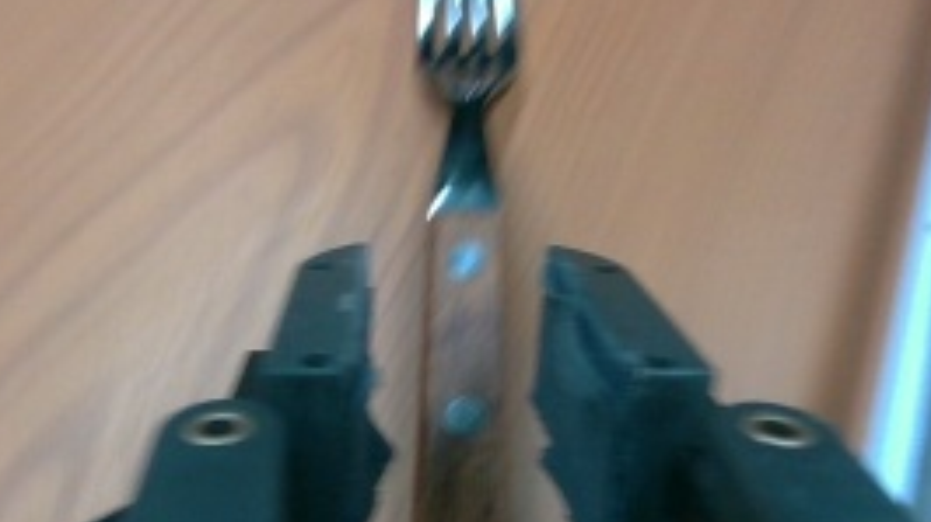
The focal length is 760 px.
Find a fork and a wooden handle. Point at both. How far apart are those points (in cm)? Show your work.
Fork: pixel (453, 439), depth ≈ 11.4 cm
Wooden handle: pixel (460, 506), depth ≈ 10.7 cm
Offset across the image ≈ 0.9 cm
Depth offset = 11.4 - 10.7 = 0.7 cm
Total distance = √(offset across the image² + depth offset²) = √(0.9² + 0.7²) = 1.1 cm
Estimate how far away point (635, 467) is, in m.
0.08
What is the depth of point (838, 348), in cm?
13.3
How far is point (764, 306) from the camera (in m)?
0.14
